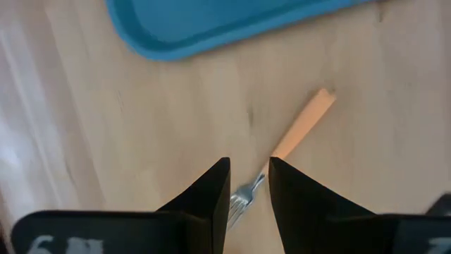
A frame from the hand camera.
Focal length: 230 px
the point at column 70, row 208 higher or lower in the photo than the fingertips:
Lower
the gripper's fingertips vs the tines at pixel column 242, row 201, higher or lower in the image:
Higher
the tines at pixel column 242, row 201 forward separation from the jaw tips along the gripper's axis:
13 centimeters
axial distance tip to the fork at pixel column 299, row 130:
14 centimeters
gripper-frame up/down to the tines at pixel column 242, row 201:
12 centimeters down
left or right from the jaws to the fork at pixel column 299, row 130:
Right
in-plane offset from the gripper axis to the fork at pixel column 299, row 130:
7 centimeters right, 3 centimeters down
